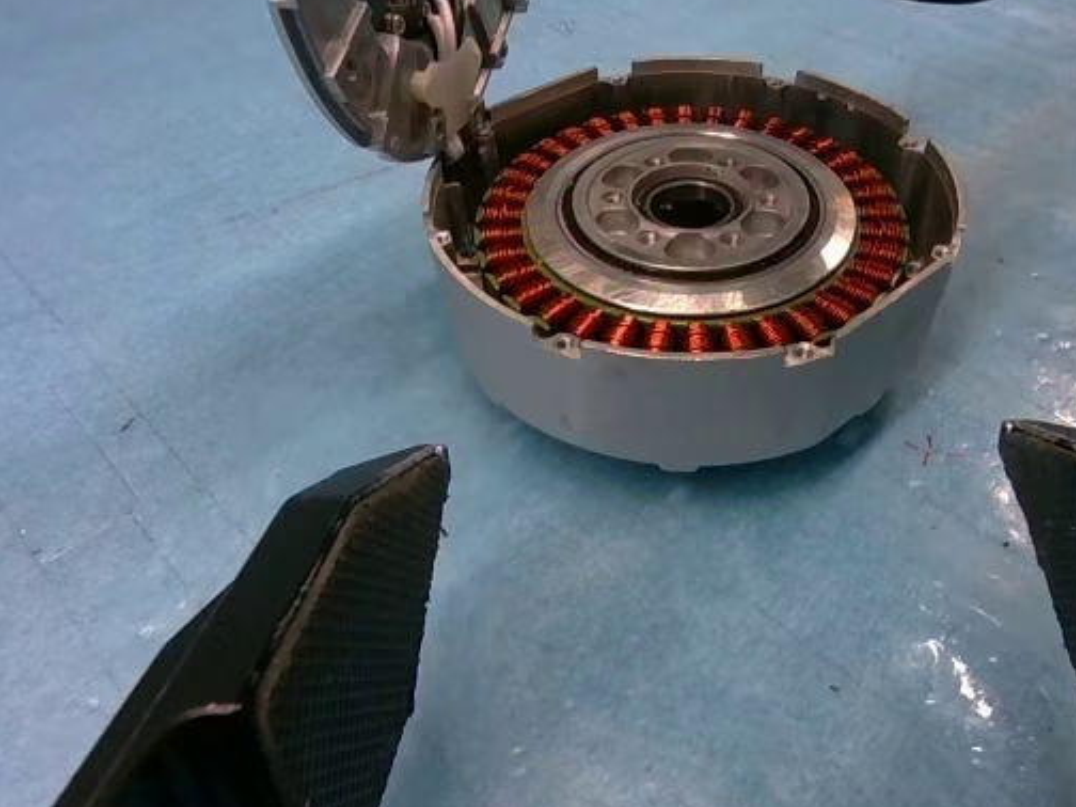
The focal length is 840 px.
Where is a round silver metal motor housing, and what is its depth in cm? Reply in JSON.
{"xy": [684, 223], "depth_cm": 15.3}
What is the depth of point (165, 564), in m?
0.125
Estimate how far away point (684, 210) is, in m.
0.153
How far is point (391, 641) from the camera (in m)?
0.087
